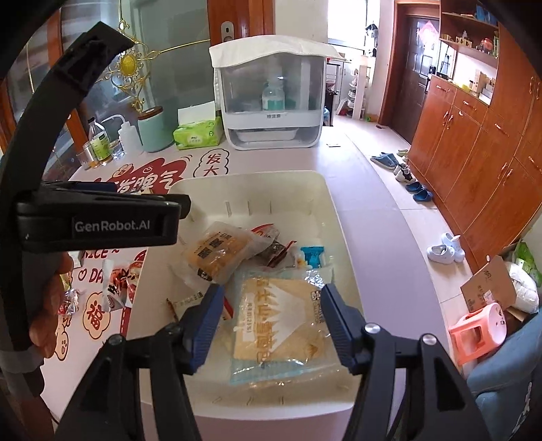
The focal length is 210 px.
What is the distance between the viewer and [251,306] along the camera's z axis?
0.730 feet

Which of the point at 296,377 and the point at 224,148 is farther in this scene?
the point at 224,148

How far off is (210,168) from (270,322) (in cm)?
39.7

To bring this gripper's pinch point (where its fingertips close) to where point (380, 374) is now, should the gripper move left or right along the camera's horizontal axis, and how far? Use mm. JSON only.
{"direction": "right", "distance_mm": 36}

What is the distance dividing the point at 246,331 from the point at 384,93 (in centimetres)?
327.3

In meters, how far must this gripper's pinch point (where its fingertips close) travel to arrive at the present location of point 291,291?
0.106

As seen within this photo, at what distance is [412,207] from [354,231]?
1.467 metres

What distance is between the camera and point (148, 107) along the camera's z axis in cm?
53.5

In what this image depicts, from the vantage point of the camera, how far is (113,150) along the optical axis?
55.3 centimetres

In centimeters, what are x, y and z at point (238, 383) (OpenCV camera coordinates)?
(-3.4, 15.2, 16.9)

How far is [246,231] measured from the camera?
0.299 metres

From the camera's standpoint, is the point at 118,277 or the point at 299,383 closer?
the point at 299,383

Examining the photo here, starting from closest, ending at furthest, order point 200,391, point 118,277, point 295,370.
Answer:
point 295,370, point 200,391, point 118,277

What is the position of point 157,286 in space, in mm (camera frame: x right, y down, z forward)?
(-148, 69, 234)

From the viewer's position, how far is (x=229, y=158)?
1.640ft

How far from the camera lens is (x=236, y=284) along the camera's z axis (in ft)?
0.857

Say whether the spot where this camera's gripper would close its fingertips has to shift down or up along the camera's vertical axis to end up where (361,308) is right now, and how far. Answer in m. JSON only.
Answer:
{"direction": "down", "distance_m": 0.036}

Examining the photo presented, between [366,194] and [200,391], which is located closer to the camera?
[200,391]

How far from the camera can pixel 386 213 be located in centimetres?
37.3

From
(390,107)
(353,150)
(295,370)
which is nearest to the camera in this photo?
(295,370)

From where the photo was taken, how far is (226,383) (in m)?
0.202

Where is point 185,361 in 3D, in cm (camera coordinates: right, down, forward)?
(-3.3, 4.9, 6.4)

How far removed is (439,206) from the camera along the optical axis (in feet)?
4.463

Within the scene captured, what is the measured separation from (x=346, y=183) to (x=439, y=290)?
3.762 ft

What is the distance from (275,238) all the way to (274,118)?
0.295 m

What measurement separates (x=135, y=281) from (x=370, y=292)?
34.6 cm

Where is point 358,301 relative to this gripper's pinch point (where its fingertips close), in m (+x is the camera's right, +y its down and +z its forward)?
(0.085, 0.031, 0.054)
